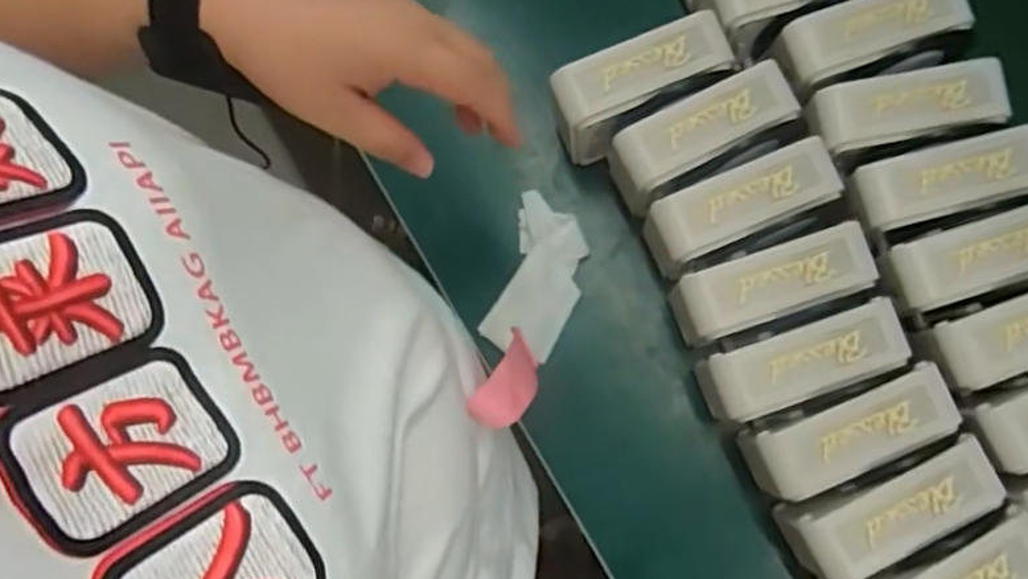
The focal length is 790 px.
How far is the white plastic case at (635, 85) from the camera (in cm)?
59.2
